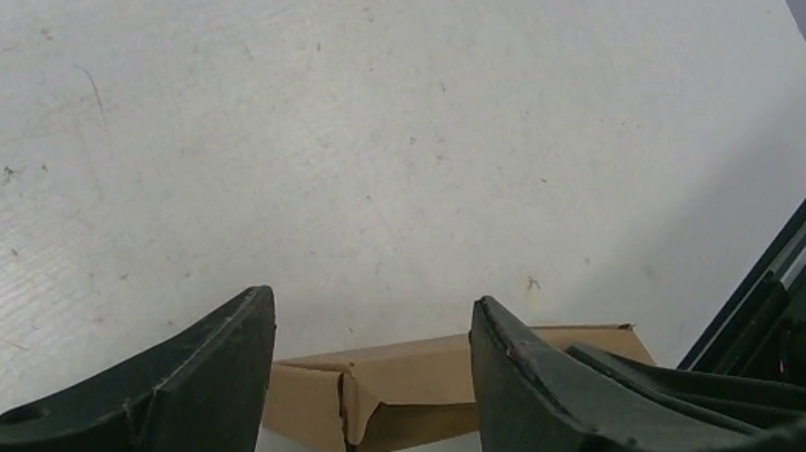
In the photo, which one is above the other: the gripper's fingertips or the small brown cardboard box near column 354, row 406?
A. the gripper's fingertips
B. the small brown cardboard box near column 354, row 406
A.
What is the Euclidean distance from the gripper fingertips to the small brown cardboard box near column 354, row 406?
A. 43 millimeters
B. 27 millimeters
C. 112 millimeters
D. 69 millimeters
A.
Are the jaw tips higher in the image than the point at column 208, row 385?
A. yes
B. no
A.
